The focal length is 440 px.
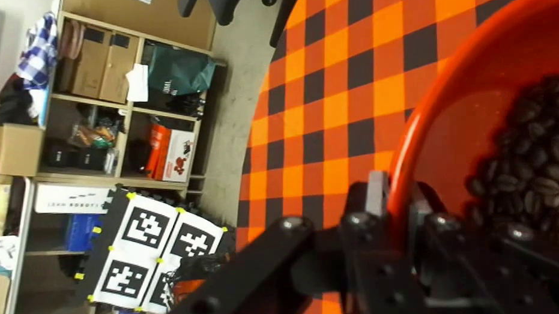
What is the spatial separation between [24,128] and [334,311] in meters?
2.061

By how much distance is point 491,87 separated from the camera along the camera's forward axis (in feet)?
0.643

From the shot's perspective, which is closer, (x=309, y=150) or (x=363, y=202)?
(x=363, y=202)

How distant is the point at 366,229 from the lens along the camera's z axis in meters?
0.119

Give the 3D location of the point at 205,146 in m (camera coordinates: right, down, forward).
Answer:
(-0.438, -0.062, 2.654)

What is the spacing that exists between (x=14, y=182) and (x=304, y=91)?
2166mm

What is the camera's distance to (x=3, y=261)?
2.279m

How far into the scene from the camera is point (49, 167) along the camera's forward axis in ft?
7.806

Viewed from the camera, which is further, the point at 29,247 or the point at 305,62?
the point at 29,247

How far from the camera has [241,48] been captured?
2384mm

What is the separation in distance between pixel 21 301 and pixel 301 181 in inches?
103.21

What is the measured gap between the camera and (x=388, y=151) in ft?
1.520

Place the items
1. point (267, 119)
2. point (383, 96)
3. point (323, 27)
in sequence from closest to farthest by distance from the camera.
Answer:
point (383, 96)
point (323, 27)
point (267, 119)

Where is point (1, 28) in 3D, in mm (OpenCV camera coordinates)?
(-1505, -700, 2472)

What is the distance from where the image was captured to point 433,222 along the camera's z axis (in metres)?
0.123

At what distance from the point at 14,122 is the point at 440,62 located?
2329 mm

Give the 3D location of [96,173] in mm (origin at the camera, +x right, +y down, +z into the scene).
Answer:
(-961, 88, 2380)

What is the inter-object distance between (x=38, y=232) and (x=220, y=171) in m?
1.006

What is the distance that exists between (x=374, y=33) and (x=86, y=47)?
2.053 meters

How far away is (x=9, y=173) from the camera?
2126 mm

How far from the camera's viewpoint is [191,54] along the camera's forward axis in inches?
95.23

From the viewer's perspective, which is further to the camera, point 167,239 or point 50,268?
point 50,268

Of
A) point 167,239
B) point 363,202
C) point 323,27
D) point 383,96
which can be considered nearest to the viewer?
point 363,202
